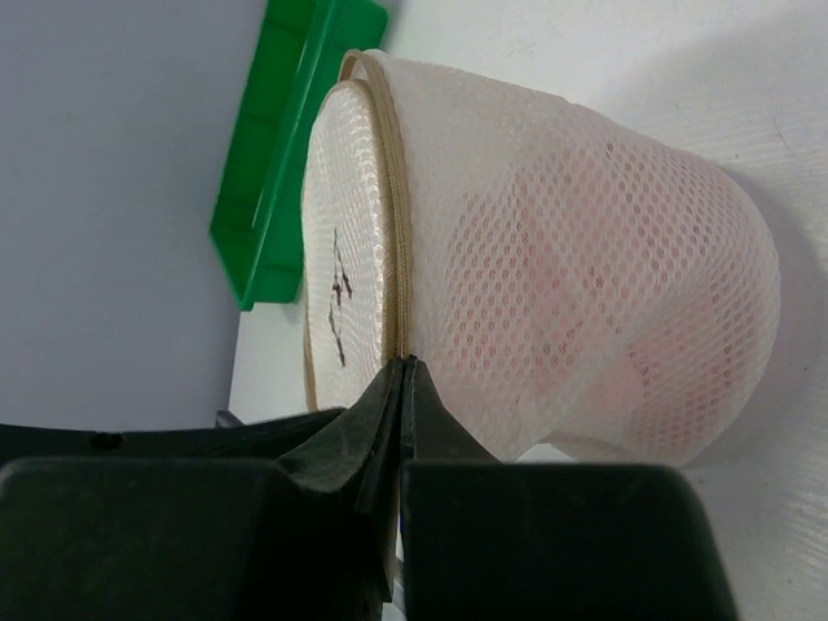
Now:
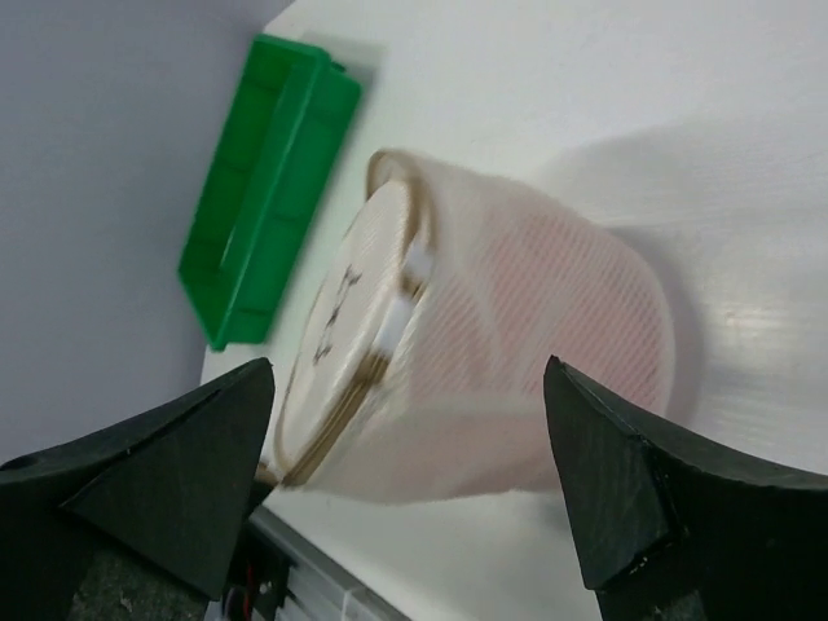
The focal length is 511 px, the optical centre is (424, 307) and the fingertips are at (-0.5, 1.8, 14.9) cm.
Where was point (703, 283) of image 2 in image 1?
[820, 217]
